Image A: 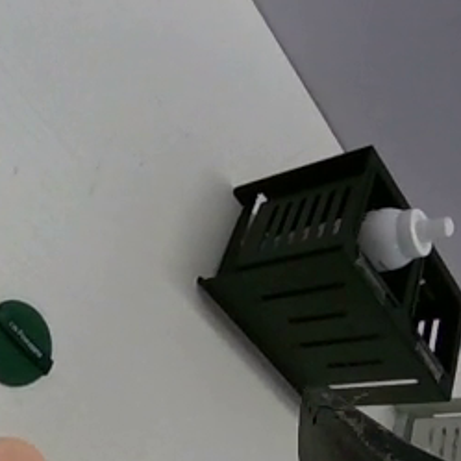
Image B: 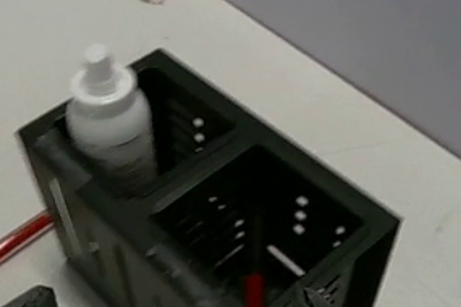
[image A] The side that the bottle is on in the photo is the right.
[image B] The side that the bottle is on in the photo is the left.
